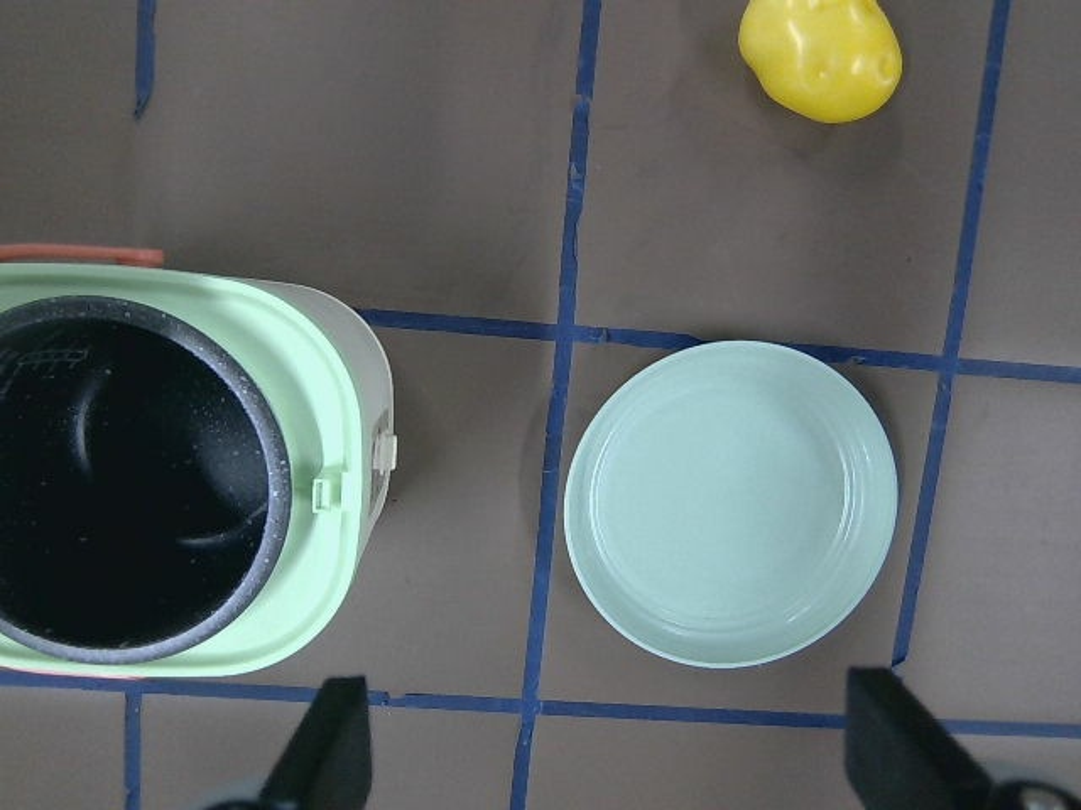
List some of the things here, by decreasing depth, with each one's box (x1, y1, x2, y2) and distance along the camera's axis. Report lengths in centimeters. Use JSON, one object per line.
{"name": "white plate", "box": [564, 341, 897, 668], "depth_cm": 48.0}
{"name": "yellow bell pepper", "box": [738, 0, 902, 123], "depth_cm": 41.1}

